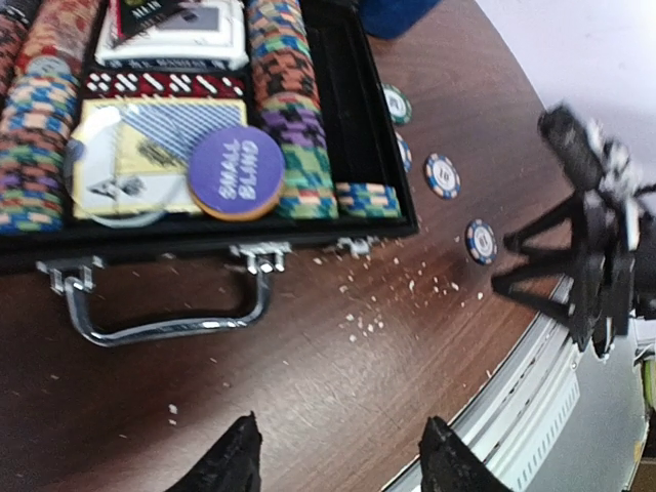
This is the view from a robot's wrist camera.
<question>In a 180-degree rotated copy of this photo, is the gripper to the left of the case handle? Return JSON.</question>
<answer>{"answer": "yes"}</answer>
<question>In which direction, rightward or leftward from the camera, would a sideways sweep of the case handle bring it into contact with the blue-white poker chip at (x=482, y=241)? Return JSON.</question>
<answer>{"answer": "rightward"}</answer>
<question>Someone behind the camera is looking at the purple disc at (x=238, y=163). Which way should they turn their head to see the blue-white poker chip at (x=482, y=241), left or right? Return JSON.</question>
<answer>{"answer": "right"}</answer>
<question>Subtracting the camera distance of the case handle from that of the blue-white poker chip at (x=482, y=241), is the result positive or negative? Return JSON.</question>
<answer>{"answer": "positive"}</answer>
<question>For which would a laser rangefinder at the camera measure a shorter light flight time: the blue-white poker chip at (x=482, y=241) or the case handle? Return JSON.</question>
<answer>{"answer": "the case handle"}</answer>
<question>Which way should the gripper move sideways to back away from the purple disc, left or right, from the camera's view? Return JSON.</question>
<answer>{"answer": "right"}</answer>
